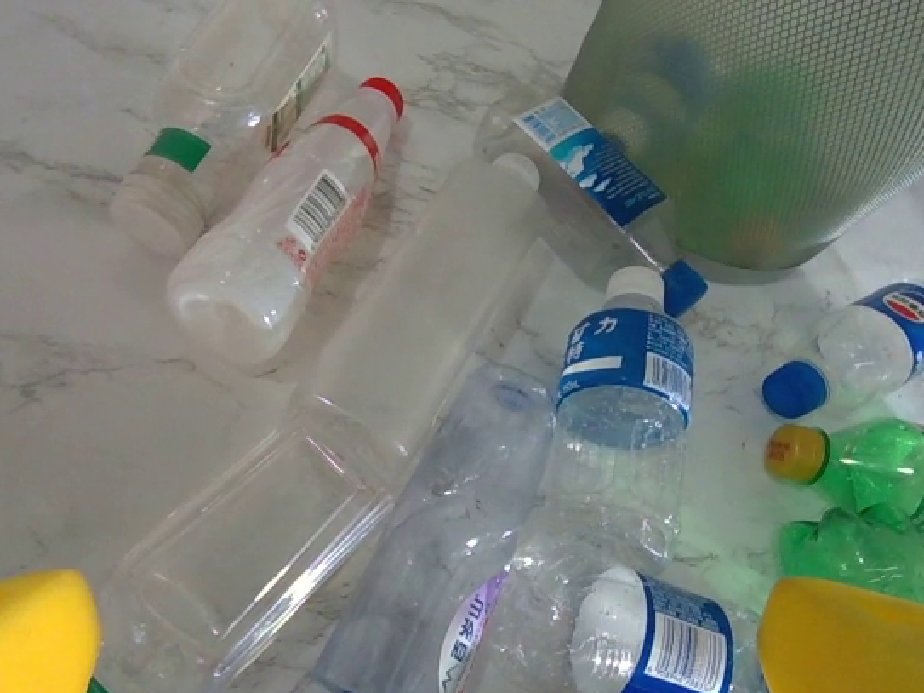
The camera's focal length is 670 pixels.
In this image, how far are the gripper's fingertips from the white red-cap bottle located at [273, 252]?
Answer:
~220 mm
Estimate how much forward motion is left before the fingertips draw even with the crumpled bluish bottle located at [441, 542].
Answer:
~136 mm
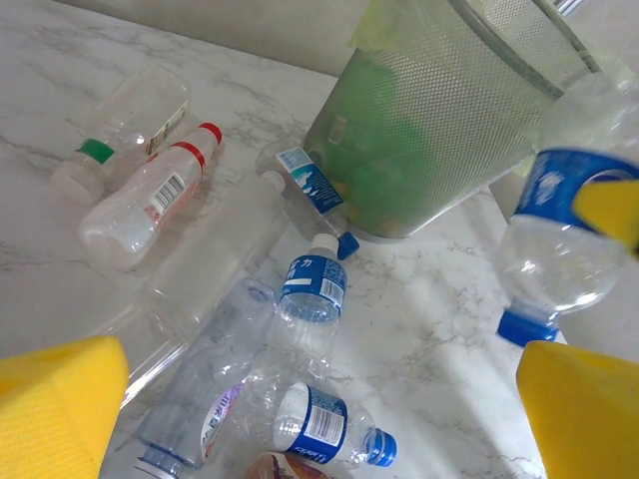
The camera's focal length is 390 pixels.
In this image, how far are the gripper's fingertips from the bin located at [449, 110]?
Answer:
~314 mm
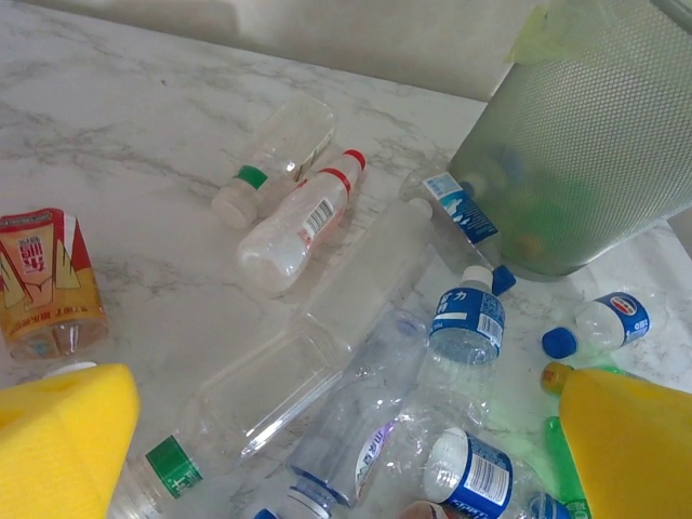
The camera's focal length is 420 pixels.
In this image, how far are the gripper's fingertips from the pale-green bin located at [589, 141]?
Answer:
~356 mm
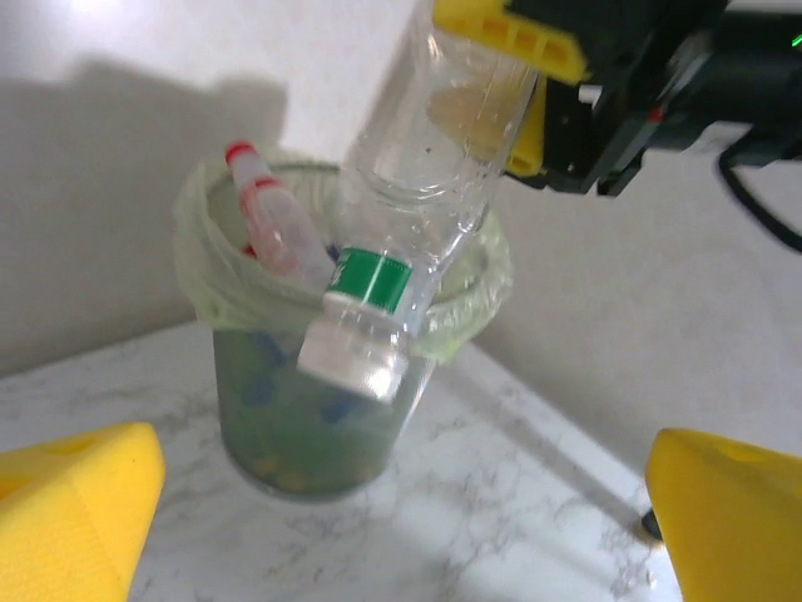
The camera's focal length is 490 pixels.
In this image, how far are the gripper's fingertips from the red-capped bottle located at [270, 220]?
Answer:
~335 mm
